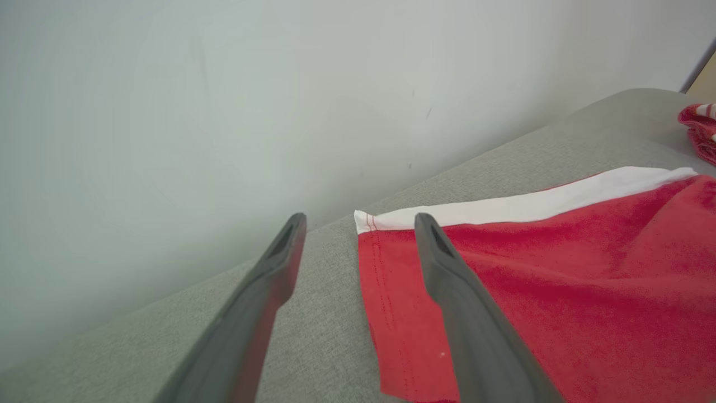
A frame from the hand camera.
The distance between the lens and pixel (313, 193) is 36 cm.
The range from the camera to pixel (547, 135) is 34 cm.
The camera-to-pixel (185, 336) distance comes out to 19 cm.
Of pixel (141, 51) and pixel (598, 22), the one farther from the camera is pixel (598, 22).
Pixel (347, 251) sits 23 cm from the camera.
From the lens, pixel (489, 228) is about 23 cm away.
